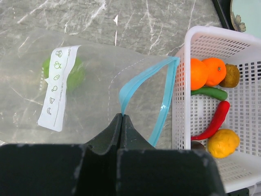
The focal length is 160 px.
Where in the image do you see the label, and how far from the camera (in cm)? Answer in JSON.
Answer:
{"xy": [59, 87], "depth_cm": 29.4}

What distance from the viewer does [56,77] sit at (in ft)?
0.968

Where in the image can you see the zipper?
[167,99]

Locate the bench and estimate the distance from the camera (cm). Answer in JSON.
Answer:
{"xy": [143, 20], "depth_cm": 39.3}

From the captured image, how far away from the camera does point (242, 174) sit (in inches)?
15.36

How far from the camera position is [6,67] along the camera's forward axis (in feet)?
0.963

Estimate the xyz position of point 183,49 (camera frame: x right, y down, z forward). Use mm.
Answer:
(114, -105, 337)

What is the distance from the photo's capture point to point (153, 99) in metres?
0.401

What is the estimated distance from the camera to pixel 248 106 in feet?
1.410

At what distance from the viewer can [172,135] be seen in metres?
0.411

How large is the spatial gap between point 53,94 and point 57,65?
2.18 inches

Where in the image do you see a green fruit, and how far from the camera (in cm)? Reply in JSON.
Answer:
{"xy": [75, 74], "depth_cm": 33.5}

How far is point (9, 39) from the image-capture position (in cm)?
29.5

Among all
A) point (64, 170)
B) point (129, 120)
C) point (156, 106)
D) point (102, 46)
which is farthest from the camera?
point (156, 106)

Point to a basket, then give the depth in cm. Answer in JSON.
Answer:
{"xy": [181, 82], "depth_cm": 34.6}

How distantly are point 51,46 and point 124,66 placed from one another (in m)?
0.159

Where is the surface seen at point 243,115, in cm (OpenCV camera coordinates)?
(31.5, 4.5, 44.1)

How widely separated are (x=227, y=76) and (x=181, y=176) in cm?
47.9

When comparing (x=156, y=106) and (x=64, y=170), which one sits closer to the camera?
(x=64, y=170)

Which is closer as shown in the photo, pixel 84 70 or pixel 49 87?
pixel 49 87

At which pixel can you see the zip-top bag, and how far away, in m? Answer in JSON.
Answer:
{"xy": [102, 82], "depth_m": 0.357}

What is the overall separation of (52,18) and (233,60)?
47.9cm

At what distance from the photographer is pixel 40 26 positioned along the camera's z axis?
0.314 m
